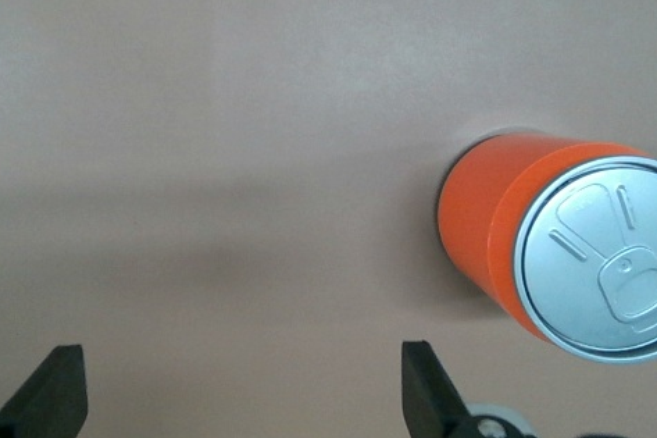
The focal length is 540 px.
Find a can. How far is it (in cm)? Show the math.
Position in the image: (589, 237)
Opposite edges: (537, 336), (628, 146)
Span in the image = √((628 - 537)² + (336 - 146)²) = 211 px
True span ≈ 16.6 cm
Distance from the camera = focal length × true span / span in the image = 540 × 16.6 / 211 = 42.5 cm
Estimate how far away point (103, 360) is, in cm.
65.6
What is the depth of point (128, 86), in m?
0.62
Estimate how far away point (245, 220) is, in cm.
63.2
